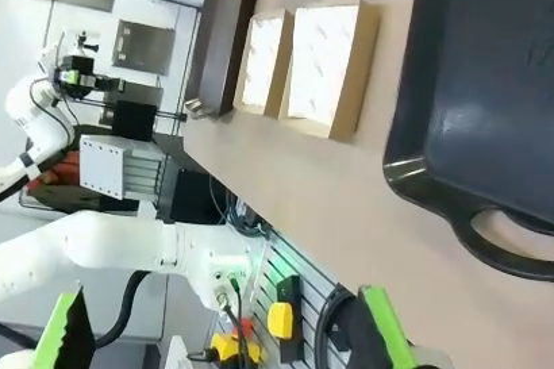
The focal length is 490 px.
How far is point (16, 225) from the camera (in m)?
4.157
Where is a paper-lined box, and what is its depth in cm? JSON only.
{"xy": [273, 27], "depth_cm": 66.4}
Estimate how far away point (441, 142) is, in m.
0.349
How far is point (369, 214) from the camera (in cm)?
43.8
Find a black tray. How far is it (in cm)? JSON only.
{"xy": [516, 119], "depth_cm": 27.9}
